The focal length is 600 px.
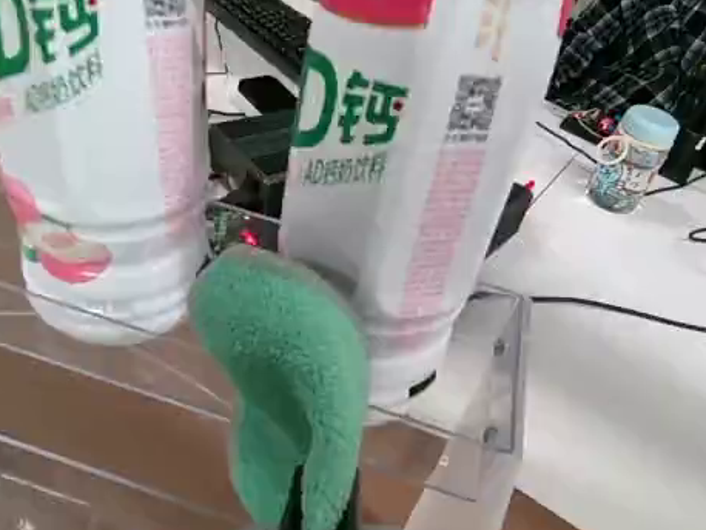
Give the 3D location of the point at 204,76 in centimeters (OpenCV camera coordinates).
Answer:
(-4.5, -5.8, 18.5)

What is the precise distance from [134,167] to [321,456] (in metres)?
0.10

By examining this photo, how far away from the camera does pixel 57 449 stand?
1.235 feet

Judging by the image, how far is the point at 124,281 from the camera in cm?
19.6

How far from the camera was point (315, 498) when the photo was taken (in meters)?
0.12

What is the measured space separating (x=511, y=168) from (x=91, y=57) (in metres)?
0.11

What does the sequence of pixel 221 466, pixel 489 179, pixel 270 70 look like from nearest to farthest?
pixel 489 179 → pixel 221 466 → pixel 270 70

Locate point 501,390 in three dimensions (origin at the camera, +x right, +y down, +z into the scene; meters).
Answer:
(0.052, 0.044, 0.208)

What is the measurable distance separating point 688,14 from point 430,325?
1306mm

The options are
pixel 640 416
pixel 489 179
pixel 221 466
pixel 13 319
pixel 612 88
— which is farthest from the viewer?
pixel 612 88

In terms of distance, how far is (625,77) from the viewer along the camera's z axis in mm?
1268

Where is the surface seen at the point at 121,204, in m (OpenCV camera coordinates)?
(-0.068, -0.018, 0.178)

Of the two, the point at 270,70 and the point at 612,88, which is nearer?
the point at 270,70

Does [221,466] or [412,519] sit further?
[221,466]

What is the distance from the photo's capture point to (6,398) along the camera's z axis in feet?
1.30

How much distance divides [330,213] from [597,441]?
1.302 feet

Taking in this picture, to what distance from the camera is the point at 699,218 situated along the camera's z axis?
76.7cm

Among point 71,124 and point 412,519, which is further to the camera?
point 412,519

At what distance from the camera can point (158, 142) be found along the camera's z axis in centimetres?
17.2

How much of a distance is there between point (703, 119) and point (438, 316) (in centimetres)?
82.1

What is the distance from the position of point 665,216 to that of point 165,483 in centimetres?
67.3

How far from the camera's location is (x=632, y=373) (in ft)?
1.73

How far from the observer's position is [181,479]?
0.37m
